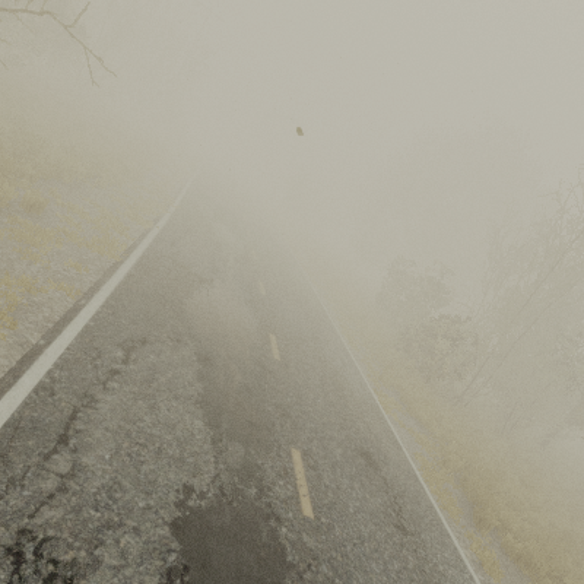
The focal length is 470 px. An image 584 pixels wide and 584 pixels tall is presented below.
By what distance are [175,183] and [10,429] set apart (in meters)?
23.6

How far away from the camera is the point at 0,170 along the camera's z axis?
1064 cm

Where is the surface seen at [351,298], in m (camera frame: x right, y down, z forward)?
(3.66, 0.51, 28.00)

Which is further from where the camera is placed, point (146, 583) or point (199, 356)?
point (199, 356)

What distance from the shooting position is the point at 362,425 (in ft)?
33.3

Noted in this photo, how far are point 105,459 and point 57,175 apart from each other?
36.3 feet

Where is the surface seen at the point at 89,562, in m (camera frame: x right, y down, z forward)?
(-1.63, 2.21, 3.77)

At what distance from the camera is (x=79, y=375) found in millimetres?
6099

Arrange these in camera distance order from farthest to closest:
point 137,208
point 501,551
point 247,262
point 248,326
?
point 247,262 > point 137,208 > point 248,326 > point 501,551

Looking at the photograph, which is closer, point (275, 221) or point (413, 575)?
point (413, 575)

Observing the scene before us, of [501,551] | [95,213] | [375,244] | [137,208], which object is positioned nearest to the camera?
[501,551]

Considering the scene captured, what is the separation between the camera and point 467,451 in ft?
41.8

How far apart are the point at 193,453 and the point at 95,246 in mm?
6716

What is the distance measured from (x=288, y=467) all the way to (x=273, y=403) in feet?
5.95

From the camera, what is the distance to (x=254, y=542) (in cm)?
490

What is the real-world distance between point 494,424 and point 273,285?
12043mm

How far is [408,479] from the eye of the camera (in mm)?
9018

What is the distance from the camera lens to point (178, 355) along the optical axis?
8046 mm

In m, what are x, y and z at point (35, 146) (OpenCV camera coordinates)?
(-6.64, -3.70, 13.84)

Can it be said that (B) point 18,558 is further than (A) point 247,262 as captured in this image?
No
